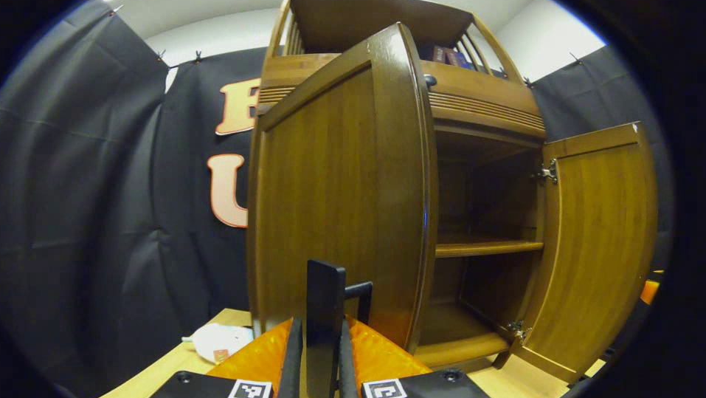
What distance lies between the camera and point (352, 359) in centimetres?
7.9

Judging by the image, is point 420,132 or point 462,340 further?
point 462,340

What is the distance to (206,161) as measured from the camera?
32.34 inches

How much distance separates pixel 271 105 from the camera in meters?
0.34

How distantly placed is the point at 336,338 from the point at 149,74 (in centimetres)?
129.0

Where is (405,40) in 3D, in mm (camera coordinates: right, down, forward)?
(45, -134, 137)

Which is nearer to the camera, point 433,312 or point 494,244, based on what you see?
point 494,244

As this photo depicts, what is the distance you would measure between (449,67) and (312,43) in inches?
23.30

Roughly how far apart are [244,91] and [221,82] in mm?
166

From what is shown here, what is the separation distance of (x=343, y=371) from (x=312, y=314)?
5.4cm

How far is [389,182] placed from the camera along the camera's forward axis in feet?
0.48

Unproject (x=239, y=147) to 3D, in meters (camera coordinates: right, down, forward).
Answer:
(-0.431, -0.234, 0.816)

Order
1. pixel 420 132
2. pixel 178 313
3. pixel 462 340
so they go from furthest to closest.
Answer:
pixel 178 313, pixel 462 340, pixel 420 132

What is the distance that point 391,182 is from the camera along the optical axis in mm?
147

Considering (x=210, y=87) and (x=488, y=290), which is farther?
(x=210, y=87)

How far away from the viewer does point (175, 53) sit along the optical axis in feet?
2.55

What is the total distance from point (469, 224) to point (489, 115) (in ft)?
1.48

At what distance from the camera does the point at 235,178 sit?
80.7 centimetres

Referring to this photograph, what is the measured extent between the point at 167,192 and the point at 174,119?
395mm

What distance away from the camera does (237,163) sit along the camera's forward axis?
806 mm

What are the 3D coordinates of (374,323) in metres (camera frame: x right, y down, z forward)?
(0.017, 0.094, 0.139)

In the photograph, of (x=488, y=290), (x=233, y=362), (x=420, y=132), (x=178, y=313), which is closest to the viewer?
(x=233, y=362)

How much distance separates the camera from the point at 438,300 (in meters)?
0.71
